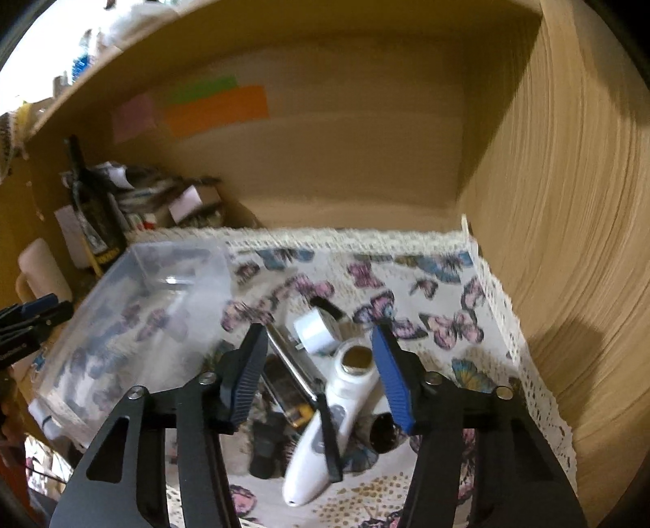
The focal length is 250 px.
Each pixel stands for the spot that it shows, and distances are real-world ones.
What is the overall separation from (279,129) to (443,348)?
14.99 inches

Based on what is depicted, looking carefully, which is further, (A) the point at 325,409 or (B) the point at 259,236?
(B) the point at 259,236

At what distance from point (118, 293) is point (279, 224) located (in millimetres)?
304

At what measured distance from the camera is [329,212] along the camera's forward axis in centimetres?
43.2

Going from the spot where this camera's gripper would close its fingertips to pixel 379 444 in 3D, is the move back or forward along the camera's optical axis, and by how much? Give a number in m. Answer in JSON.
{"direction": "forward", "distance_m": 0.019}

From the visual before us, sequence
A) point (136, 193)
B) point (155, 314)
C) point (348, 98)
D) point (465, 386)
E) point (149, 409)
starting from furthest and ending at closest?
point (136, 193) > point (348, 98) > point (155, 314) > point (465, 386) > point (149, 409)

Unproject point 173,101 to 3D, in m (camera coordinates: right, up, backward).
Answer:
(-0.265, 0.308, -0.325)

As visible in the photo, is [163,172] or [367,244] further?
[163,172]

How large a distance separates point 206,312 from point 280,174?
25.6 cm

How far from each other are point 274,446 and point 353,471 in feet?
0.209

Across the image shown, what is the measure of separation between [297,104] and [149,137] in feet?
1.027

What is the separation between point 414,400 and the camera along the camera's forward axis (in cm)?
6.6

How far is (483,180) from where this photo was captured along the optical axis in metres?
0.264

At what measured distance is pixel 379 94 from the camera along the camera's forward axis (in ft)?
0.977

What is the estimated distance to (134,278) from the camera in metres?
0.287

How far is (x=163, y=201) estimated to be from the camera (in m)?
0.368

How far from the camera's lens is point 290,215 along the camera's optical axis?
44.5 centimetres

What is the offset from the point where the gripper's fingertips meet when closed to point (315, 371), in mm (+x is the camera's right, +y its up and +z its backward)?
(-4, -57, -89)

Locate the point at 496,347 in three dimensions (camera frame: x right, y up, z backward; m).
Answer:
(0.184, -0.080, -0.203)

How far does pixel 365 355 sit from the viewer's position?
0.193 meters

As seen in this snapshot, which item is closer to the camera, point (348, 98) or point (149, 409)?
point (149, 409)

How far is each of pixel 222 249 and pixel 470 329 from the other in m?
0.293

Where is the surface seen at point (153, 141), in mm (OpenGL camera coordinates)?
(-331, 258, -374)

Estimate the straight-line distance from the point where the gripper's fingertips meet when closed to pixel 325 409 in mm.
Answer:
80

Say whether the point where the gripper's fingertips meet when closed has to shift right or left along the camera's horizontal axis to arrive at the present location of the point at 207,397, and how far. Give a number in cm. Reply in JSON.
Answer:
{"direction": "left", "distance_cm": 3.6}

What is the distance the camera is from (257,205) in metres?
0.442

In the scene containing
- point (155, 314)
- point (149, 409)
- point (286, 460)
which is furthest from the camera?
point (155, 314)
